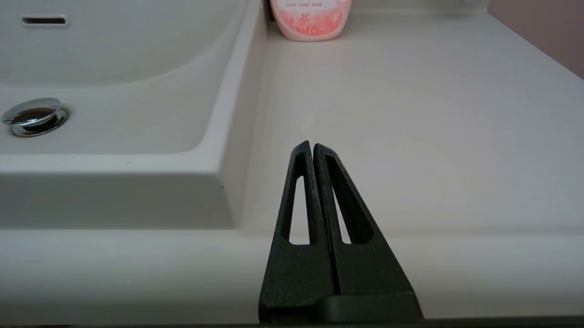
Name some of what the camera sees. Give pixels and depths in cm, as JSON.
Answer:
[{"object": "counter", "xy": [410, 114], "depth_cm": 29.1}]

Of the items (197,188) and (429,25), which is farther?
(429,25)

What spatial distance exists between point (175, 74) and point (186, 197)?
28.1 cm

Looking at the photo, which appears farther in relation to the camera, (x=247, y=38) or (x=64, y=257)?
(x=247, y=38)

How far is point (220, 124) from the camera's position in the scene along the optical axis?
0.18 metres

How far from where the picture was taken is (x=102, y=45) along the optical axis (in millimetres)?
373

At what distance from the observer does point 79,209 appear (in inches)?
6.89

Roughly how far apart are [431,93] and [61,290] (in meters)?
0.35

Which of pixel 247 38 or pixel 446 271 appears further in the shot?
pixel 247 38

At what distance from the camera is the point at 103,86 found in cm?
38.0

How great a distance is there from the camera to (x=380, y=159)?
25.2 cm

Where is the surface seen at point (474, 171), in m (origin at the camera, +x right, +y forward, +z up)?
(0.150, 0.242, -0.005)

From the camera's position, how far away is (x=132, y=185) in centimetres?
16.2

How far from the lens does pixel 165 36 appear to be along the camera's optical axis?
38.0cm

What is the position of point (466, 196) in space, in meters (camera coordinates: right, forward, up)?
(0.133, 0.224, -0.024)

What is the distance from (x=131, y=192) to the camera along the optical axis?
0.17 metres

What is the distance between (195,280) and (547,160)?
294mm

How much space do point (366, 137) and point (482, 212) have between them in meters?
0.11
